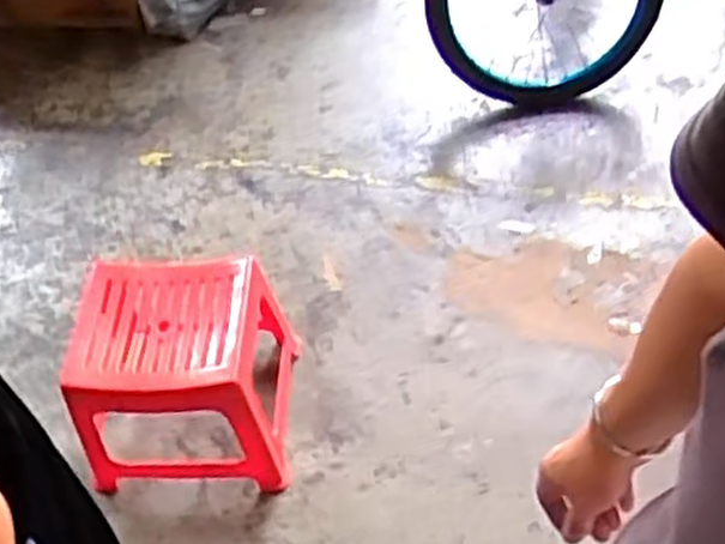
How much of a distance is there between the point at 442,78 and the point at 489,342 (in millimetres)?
678

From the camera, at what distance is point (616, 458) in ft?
2.200

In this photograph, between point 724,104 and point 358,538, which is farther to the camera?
point 358,538

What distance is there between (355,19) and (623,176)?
0.792 metres

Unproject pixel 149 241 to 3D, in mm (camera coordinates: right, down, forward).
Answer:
(-432, -62, 1893)

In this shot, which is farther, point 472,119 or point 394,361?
point 472,119

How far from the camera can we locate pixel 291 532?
146.1 cm

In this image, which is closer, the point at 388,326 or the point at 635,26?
the point at 388,326

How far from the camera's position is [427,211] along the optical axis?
184.0 cm

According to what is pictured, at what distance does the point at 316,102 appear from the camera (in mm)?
2094

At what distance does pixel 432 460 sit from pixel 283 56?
1101mm

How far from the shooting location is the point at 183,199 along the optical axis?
6.326ft

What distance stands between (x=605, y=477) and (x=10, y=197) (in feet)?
5.415

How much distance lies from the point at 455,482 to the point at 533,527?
136mm

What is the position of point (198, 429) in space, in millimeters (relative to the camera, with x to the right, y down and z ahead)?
(-279, 268, 1591)

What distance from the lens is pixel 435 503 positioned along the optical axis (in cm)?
146.3

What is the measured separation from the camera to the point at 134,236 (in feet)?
6.261

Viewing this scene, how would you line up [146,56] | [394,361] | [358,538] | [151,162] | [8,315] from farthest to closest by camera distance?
[146,56], [151,162], [8,315], [394,361], [358,538]

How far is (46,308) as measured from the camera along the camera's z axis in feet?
5.945

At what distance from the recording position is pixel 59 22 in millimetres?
2208

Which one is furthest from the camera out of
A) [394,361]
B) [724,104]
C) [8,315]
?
[8,315]

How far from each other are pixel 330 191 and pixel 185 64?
58.3 centimetres

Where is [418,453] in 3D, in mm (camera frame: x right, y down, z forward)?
(91, 293, 1527)
